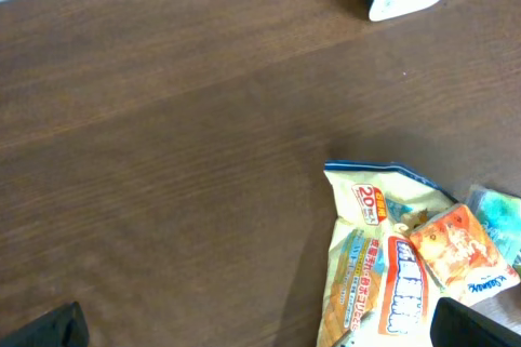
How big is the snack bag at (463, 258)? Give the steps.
Actual size: about 7.7 cm
Endpoints: (433, 218), (490, 295)
Apparent size = sqrt((490 - 433)^2 + (295 - 218)^2) = 96 px
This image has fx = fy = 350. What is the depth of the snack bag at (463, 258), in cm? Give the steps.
Depth = focal length * actual size / apparent size = 350 * 7.7 / 96 = 28.1 cm
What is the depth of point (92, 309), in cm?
32.9
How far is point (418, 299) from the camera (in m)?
0.293
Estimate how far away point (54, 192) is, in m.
0.338
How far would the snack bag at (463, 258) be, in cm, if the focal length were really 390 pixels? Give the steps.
Depth = focal length * actual size / apparent size = 390 * 7.7 / 96 = 31.3 cm
